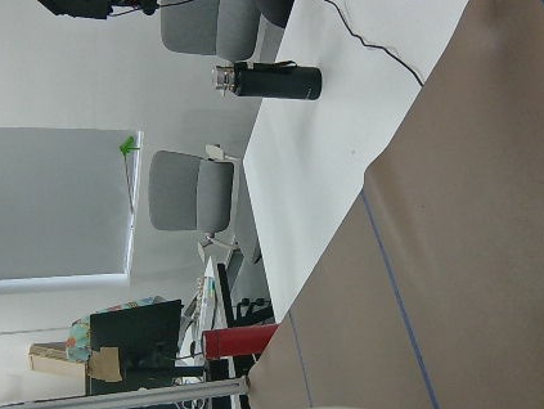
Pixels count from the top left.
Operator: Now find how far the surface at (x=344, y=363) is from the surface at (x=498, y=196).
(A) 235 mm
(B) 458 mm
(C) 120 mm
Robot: B
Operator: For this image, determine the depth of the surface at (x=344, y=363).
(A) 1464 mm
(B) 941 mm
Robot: B
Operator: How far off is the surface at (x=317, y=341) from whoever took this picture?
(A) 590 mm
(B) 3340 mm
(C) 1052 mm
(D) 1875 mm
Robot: C
